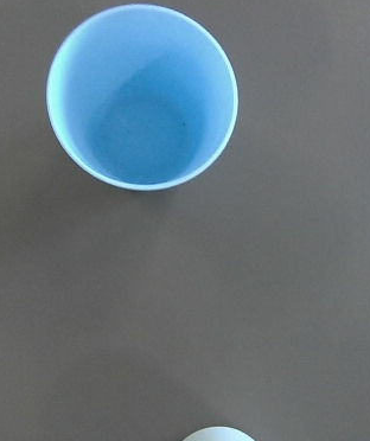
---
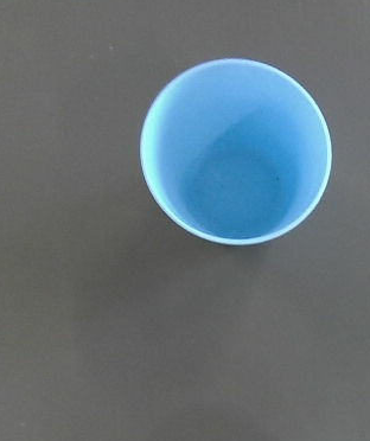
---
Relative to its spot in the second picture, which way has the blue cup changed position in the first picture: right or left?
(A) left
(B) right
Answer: A
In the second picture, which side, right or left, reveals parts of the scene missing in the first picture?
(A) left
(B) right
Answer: A
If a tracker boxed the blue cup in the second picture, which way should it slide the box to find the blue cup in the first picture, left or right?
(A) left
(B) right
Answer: A
